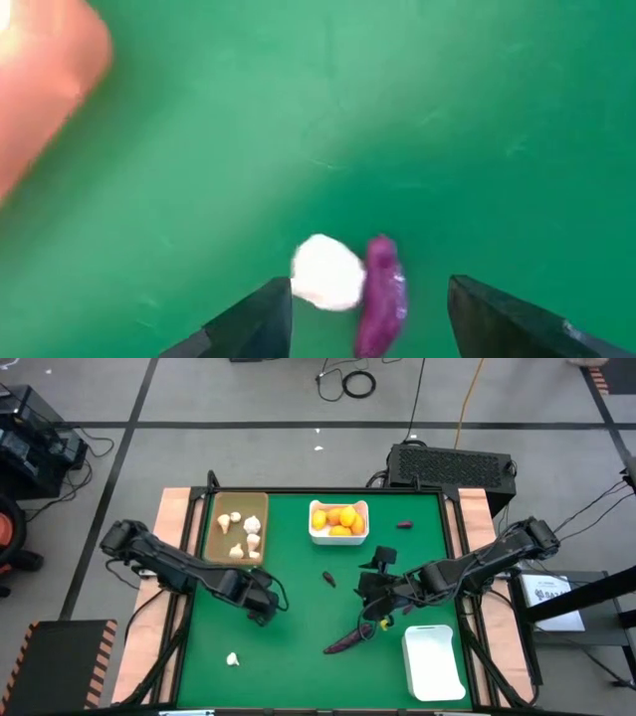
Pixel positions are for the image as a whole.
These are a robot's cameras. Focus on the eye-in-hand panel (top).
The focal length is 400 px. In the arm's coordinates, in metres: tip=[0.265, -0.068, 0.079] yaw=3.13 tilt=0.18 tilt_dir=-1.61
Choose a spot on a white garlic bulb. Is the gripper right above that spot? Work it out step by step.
White garlic bulb: at (328, 272)
Spot straight below the gripper: (352, 237)
Error right in the picture ~ -0.012 m
Error up in the picture ~ -0.009 m
Picture right, in the arm's axes = (cos(yaw), sin(yaw)) = (cos(3.13), sin(3.13)) = (-1.000, 0.012)
Picture up, in the arm's axes = (-sin(yaw), cos(yaw)) = (-0.012, -1.000)
Move = error right * picture right + error up * picture up = -0.012 * (-1.000, 0.012) + (-0.009) * (-0.012, -1.000) = (0.012, 0.009) m
Goal = tip + move = (0.265, -0.068) + (0.012, 0.009) = (0.277, -0.059) m
Distance to move = sqrt(0.012**2 + 0.009**2) = 0.015 m
Lined up (within 0.02 m)? 0.015 < 0.02, so yes
